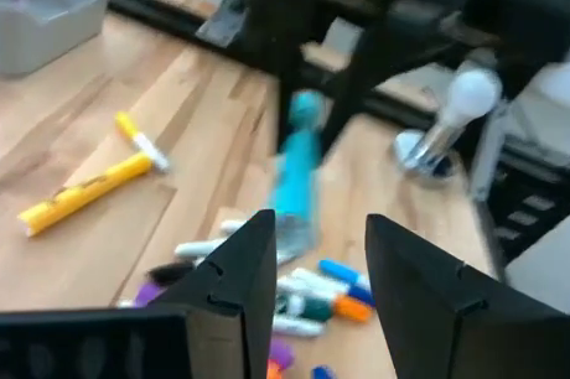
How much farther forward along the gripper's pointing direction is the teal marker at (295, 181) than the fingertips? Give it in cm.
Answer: 4.1 centimetres
